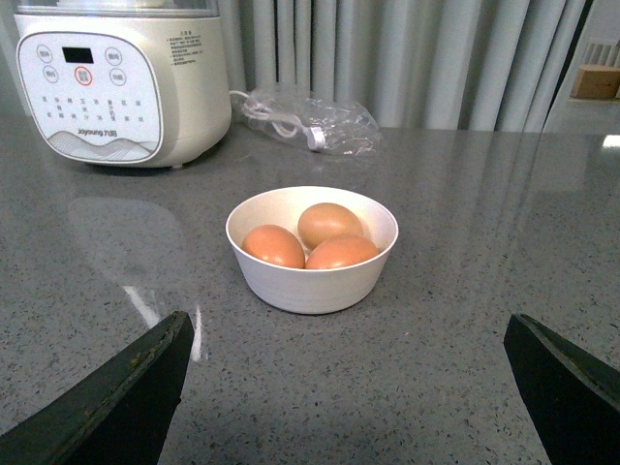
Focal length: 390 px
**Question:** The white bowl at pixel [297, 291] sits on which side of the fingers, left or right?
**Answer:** Left

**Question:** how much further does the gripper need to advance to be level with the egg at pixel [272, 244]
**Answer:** 14.1 cm

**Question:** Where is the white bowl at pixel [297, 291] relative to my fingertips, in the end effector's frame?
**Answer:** 1.6 cm to the left / 7.5 cm down / 11.0 cm forward

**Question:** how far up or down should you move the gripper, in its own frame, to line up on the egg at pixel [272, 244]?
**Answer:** 6.1 cm down

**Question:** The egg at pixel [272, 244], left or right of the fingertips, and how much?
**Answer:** 3.3 cm to the left

